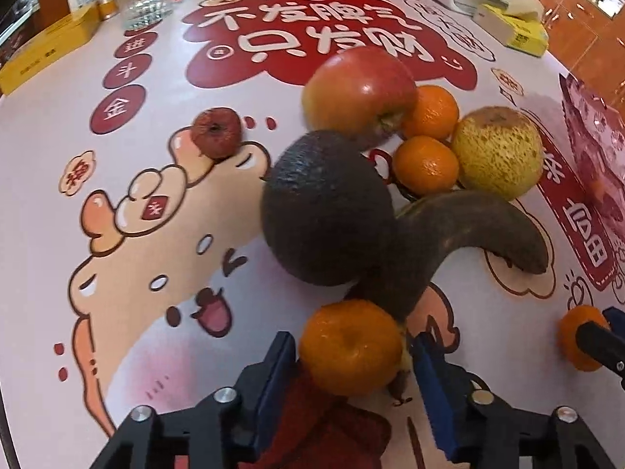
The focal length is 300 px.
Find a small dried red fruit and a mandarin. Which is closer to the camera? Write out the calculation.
Small dried red fruit: pixel (217, 131), depth: about 14.0 cm
Mandarin: pixel (352, 348), depth: about 10.2 cm
Depths: 10.2 < 14.0
Closer to the camera: mandarin
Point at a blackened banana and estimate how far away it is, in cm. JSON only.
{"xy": [453, 237], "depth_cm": 14.3}
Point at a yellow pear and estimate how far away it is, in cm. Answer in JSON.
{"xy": [499, 150], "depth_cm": 14.7}
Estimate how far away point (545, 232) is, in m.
0.198
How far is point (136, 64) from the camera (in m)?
0.181
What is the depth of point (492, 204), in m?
0.151
